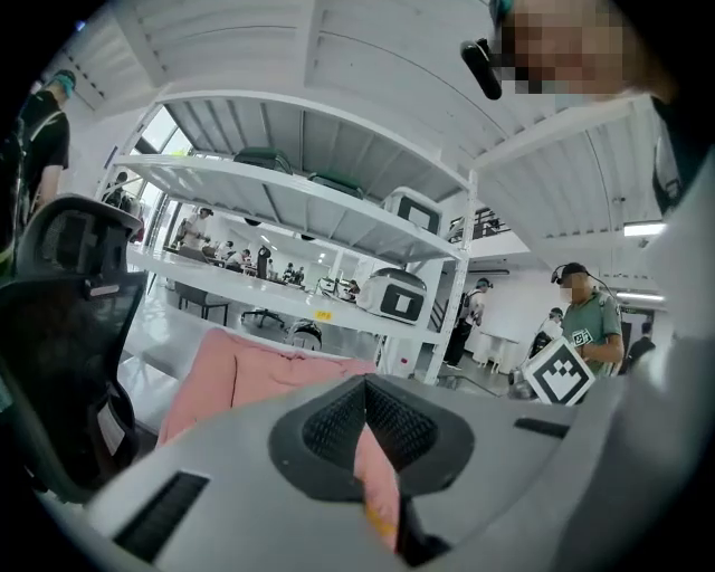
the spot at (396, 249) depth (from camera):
40.4 inches
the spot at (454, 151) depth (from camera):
50.5 inches
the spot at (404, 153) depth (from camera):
27.9 inches
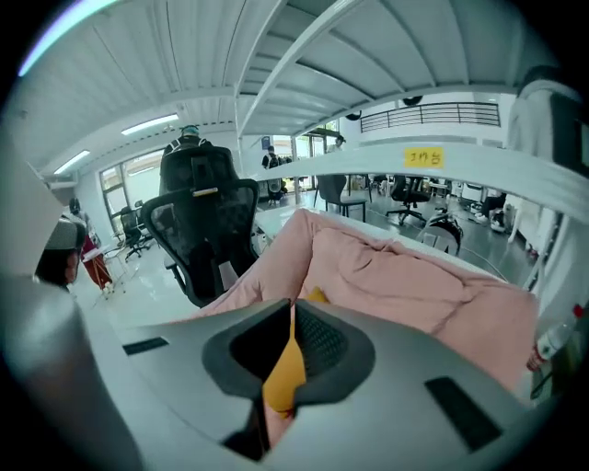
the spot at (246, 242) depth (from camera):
29.0 inches
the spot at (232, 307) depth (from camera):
16.1 inches
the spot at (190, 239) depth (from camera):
20.6 inches
